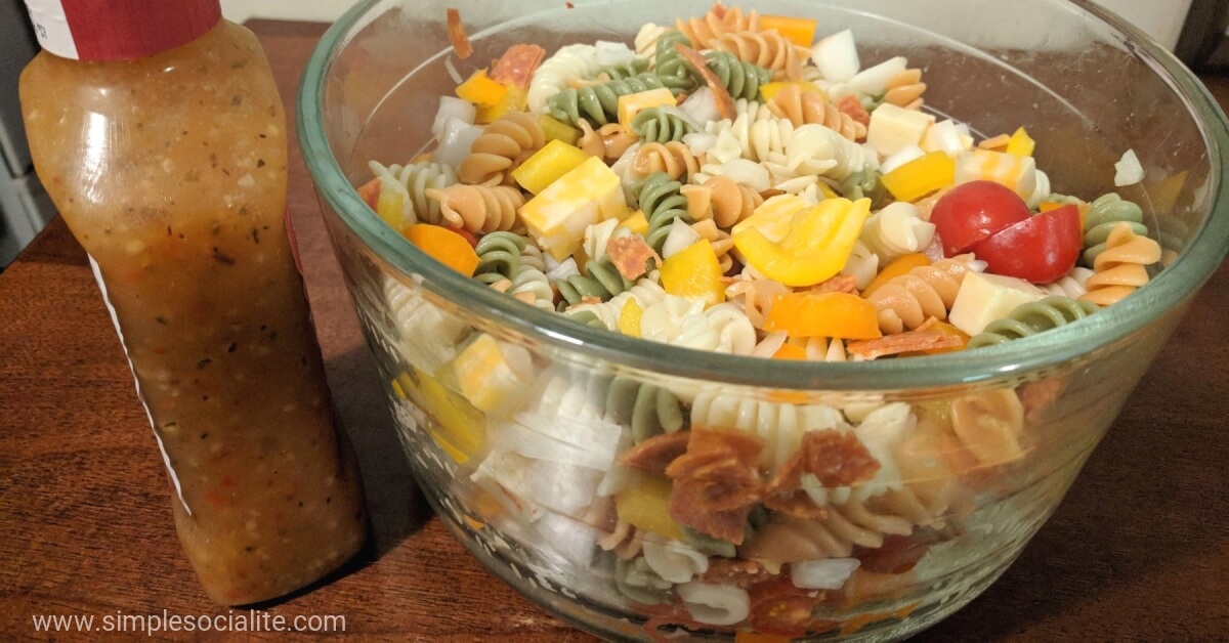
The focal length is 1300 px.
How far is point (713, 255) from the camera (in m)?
0.341
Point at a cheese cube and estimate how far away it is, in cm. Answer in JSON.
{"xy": [574, 207], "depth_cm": 35.1}
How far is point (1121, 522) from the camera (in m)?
0.342
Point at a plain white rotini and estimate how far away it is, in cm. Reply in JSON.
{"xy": [764, 421], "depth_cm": 25.0}
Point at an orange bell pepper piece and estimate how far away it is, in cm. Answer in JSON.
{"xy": [823, 316], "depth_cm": 31.2}
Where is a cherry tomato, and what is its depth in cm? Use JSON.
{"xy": [975, 214], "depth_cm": 35.0}
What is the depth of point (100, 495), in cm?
34.4
